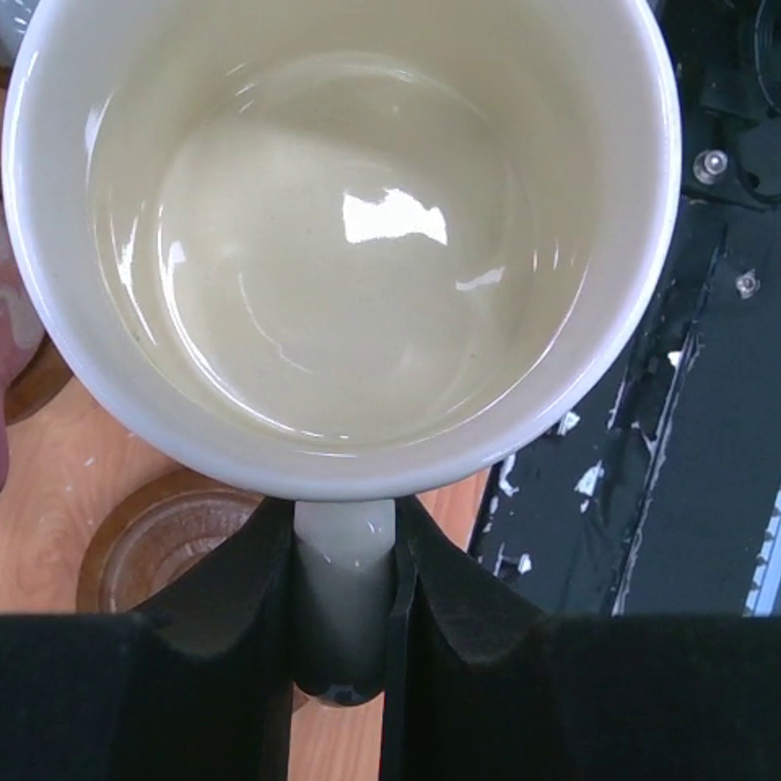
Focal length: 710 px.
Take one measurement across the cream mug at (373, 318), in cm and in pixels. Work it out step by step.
True size ≈ 7.9 cm
Opposite edges: (43, 318), (638, 318)
Apparent size = 638 - 43 = 595 px
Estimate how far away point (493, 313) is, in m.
0.129
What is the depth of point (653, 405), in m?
0.294
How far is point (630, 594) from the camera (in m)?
0.295
